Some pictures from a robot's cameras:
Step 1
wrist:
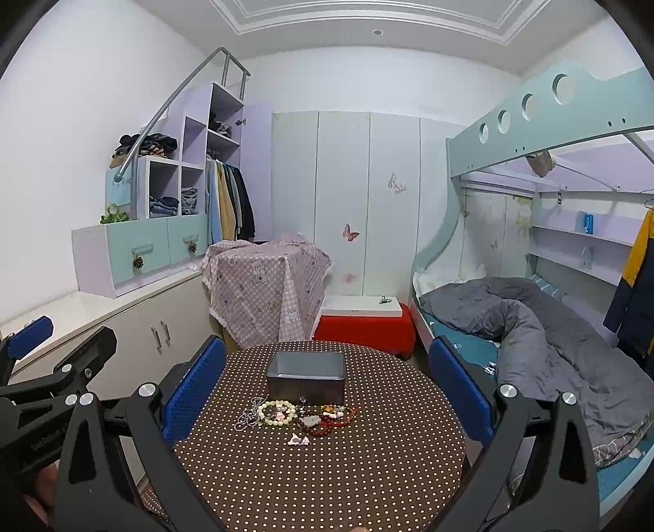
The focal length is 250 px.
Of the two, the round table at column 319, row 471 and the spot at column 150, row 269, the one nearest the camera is the round table at column 319, row 471.
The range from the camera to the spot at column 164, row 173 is 1071 millimetres.
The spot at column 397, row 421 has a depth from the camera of 370 millimetres.
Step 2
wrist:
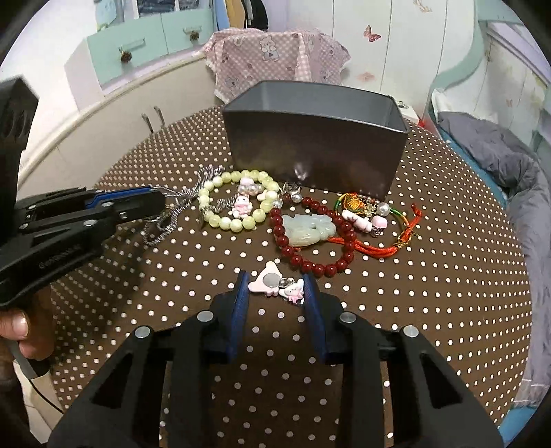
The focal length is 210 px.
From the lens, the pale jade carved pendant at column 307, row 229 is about 137 millimetres away.
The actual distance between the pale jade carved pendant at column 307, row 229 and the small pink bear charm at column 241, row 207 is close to 54 millimetres.
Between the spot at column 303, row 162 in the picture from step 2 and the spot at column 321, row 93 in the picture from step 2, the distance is 94 millimetres.
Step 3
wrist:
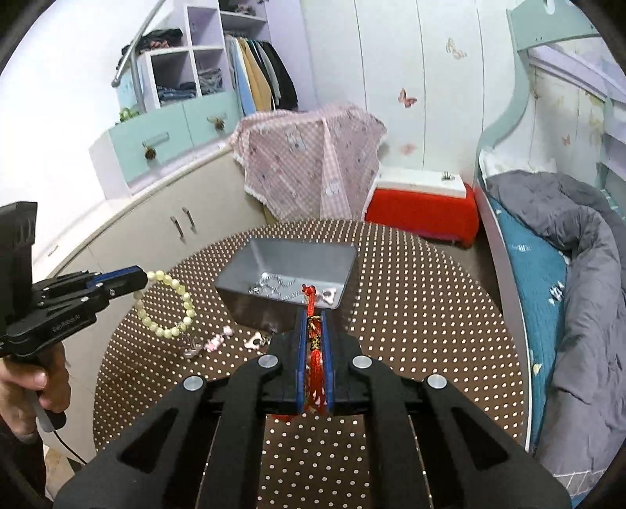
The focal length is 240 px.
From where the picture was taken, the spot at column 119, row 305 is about 628 millimetres away.
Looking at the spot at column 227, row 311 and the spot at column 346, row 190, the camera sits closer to the spot at column 227, row 311.
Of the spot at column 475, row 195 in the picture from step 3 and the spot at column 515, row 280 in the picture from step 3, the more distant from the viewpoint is the spot at column 475, row 195 in the picture from step 3.
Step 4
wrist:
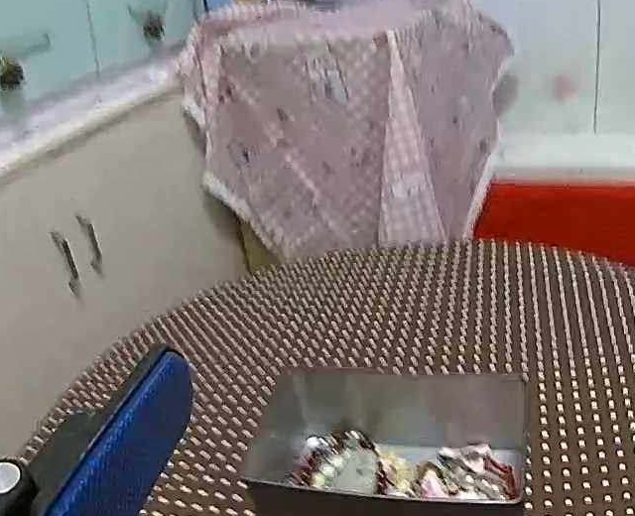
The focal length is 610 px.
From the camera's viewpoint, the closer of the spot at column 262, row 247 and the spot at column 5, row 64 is the spot at column 5, row 64.
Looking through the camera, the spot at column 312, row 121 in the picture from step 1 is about 1704 millimetres away.
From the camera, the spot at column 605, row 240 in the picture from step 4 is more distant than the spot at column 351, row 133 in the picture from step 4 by 285 millimetres.
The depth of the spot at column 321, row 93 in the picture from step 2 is 185 millimetres.
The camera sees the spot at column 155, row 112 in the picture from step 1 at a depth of 1109 millimetres.
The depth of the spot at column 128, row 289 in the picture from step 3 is 159 millimetres.
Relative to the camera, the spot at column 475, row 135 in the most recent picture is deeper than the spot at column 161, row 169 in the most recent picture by 295 millimetres.
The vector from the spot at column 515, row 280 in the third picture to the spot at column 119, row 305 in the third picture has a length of 1351 millimetres.
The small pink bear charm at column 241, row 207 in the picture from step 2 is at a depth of 160 millimetres.
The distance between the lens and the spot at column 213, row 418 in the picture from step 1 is 358 millimetres.
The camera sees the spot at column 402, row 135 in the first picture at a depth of 1657 millimetres.
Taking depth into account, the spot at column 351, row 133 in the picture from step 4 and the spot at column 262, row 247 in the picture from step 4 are 397 millimetres apart.
